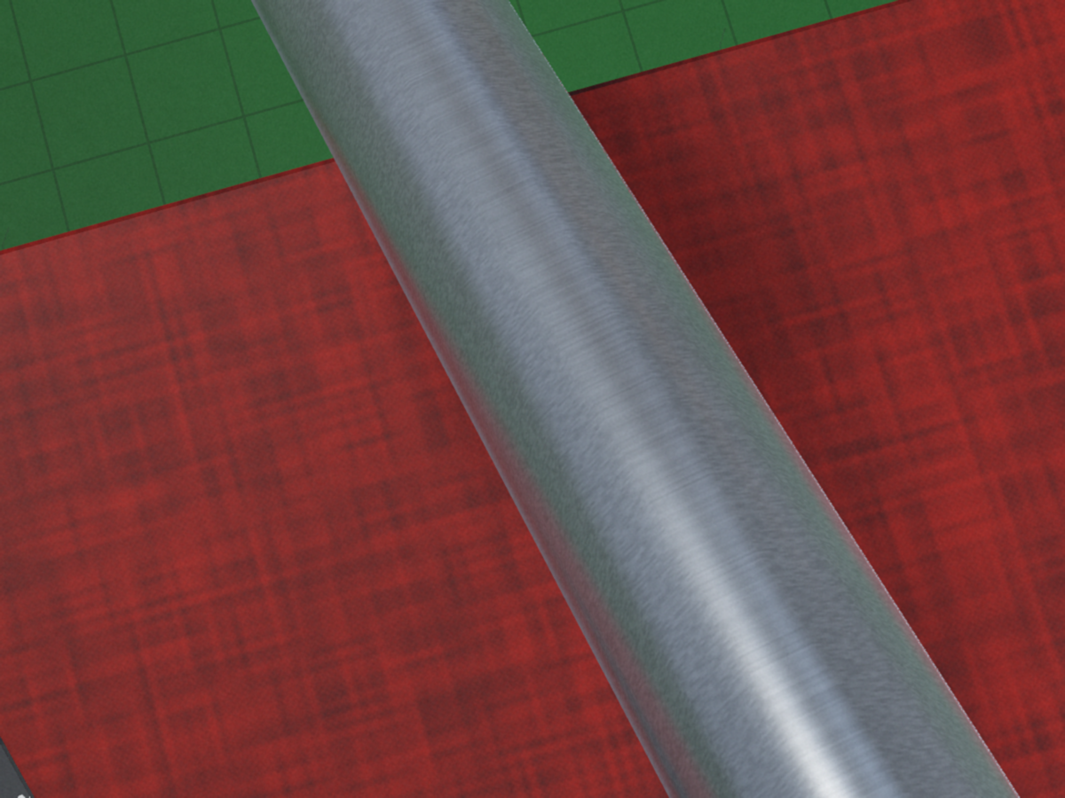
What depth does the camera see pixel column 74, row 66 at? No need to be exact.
156 centimeters
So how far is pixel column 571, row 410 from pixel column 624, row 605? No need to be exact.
4 centimeters
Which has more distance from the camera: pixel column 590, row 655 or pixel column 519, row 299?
Pixel column 590, row 655
